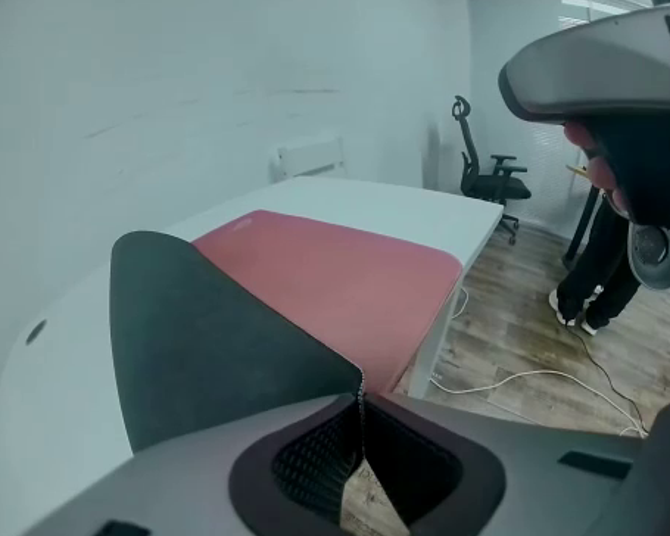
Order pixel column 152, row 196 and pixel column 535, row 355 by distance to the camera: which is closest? Pixel column 152, row 196
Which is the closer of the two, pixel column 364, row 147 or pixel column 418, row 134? Pixel column 364, row 147
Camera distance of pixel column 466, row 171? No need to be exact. 66 inches
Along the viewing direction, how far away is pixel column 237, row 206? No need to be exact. 20 inches
